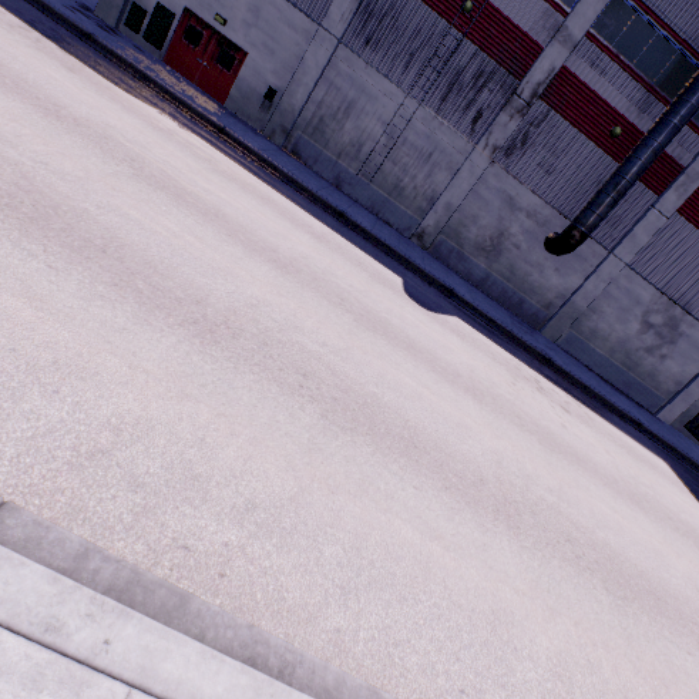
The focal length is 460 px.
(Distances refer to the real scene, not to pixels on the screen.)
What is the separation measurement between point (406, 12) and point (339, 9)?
8.81ft

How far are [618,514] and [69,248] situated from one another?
10.8 m

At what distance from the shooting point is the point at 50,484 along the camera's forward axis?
344cm

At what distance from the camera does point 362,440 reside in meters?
6.09

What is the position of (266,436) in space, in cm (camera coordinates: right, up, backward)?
(-88, -94, -511)

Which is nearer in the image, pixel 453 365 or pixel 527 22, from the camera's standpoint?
pixel 453 365

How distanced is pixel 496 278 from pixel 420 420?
1585 cm

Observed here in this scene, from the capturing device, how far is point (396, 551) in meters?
4.81

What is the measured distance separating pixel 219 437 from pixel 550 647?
13.9ft

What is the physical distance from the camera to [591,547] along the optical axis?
742cm

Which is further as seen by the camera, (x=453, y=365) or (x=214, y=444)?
(x=453, y=365)

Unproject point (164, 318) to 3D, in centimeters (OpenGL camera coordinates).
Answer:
(-224, 39, -577)

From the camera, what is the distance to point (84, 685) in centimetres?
245

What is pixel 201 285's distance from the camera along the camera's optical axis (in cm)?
694

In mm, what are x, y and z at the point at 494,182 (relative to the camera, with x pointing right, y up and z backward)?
(6576, 7512, -19815)

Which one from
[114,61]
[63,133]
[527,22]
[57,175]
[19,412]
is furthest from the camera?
[527,22]

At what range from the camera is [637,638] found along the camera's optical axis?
605 centimetres

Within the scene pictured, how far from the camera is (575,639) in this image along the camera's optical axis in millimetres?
5301

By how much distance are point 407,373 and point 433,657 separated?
5.28 m

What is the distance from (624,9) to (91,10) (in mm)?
21775

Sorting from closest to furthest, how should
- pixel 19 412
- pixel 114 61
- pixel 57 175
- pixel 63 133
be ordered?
pixel 19 412 → pixel 57 175 → pixel 63 133 → pixel 114 61

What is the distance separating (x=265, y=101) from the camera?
19.8 m

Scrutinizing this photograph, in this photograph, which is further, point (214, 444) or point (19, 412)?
point (214, 444)
